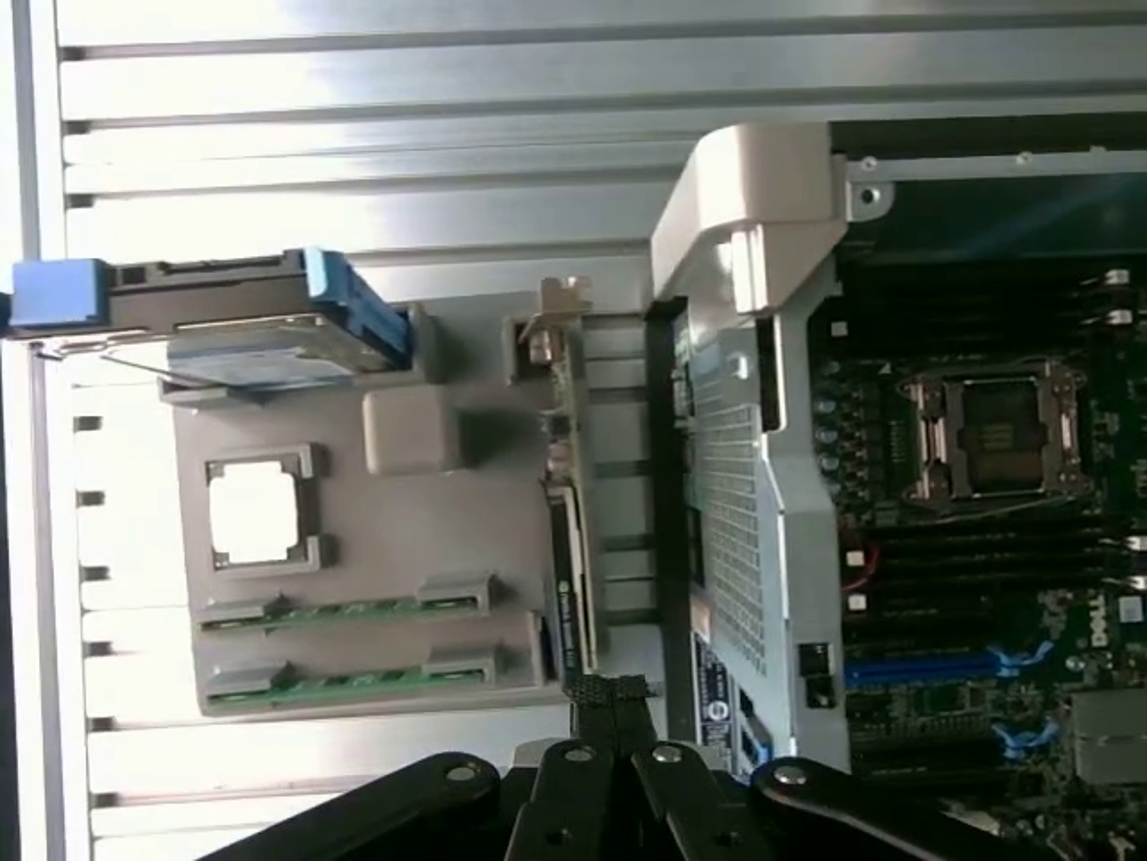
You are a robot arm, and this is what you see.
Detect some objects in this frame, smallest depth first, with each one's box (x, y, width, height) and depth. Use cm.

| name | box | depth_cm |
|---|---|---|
| gray plastic block | [362, 386, 100, 89] | 23.3 |
| gray plastic block | [158, 380, 114, 31] | 33.1 |
| gray plastic block | [195, 596, 92, 28] | 34.2 |
| gray plastic block | [204, 662, 86, 36] | 34.5 |
| gray plastic block | [423, 646, 75, 37] | 35.1 |
| gray plastic block | [416, 572, 77, 41] | 35.2 |
| green RAM module | [208, 667, 278, 40] | 35.3 |
| green RAM module | [199, 596, 283, 35] | 35.6 |
| computer motherboard | [808, 260, 339, 599] | 36.4 |

